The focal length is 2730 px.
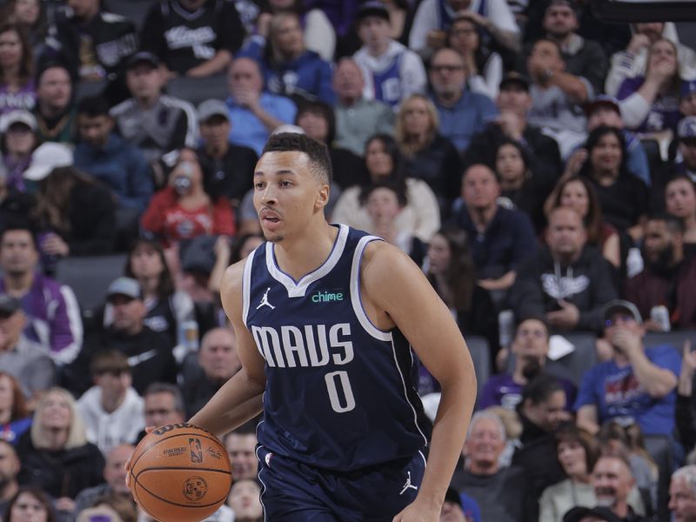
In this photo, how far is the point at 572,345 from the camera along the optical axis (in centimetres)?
1662

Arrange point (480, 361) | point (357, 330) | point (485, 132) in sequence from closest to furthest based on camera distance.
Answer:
point (357, 330) → point (480, 361) → point (485, 132)

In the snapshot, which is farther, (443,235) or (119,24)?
(119,24)

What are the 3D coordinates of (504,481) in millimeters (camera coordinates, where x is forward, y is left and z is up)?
(14617, -837, -1183)

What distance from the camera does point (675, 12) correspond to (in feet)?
33.8

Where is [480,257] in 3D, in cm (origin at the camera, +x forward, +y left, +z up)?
(1852, -90, 2)

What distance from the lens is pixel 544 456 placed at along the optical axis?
48.9 ft

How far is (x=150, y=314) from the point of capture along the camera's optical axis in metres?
17.8

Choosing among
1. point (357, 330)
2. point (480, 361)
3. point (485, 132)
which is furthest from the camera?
point (485, 132)

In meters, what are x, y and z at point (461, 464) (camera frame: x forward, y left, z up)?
(15.39, -0.64, -1.15)

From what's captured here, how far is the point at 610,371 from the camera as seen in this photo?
51.7 feet

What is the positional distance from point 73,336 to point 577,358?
11.1 ft

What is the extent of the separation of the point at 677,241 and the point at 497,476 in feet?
11.5

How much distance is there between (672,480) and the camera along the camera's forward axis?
13664mm

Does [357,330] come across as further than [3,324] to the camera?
No

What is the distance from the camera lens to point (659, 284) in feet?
57.6

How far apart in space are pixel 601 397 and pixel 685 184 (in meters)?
2.72

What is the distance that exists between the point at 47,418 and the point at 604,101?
258 inches

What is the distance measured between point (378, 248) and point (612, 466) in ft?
19.2

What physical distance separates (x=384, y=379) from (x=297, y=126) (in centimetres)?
1192

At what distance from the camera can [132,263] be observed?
1787cm

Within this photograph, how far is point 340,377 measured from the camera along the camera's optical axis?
8.16 m
